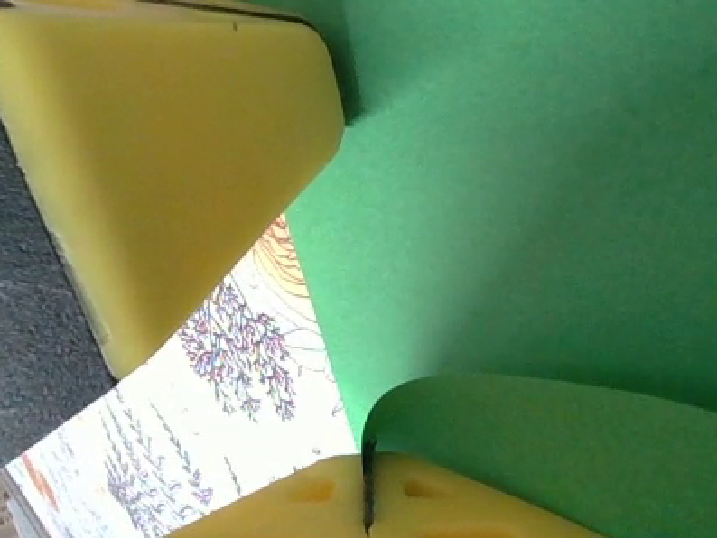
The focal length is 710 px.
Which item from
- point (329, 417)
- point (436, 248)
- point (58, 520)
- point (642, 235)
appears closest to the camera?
point (642, 235)

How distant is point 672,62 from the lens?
0.179 feet

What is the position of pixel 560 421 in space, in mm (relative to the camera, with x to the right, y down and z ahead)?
(21, 16, 74)

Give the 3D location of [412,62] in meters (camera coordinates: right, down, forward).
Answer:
(0.006, -0.022, 0.075)

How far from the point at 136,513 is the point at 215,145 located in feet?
0.76

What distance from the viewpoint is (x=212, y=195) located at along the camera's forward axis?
2.72 inches

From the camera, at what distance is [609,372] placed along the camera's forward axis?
7.2cm

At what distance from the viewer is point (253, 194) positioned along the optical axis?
0.242 ft

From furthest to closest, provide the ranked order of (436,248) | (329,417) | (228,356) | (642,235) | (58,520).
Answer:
1. (58,520)
2. (228,356)
3. (329,417)
4. (436,248)
5. (642,235)

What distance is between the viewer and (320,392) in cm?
12.0

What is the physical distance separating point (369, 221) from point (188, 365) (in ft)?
0.29

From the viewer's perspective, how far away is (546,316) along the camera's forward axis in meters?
0.07

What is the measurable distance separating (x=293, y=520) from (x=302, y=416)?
54 millimetres

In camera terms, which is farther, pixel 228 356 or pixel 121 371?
pixel 228 356

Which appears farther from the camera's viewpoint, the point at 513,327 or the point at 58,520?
the point at 58,520

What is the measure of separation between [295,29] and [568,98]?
0.03 metres

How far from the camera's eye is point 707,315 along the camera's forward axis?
6.1 centimetres

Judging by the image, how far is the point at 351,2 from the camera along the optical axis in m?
0.08

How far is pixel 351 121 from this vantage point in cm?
8.7

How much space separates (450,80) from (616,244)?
2.4cm

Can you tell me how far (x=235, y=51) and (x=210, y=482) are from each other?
0.14m

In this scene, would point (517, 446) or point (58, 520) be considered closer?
point (517, 446)

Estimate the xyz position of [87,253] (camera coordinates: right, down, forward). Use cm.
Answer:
(-2.3, -0.1, 6.1)
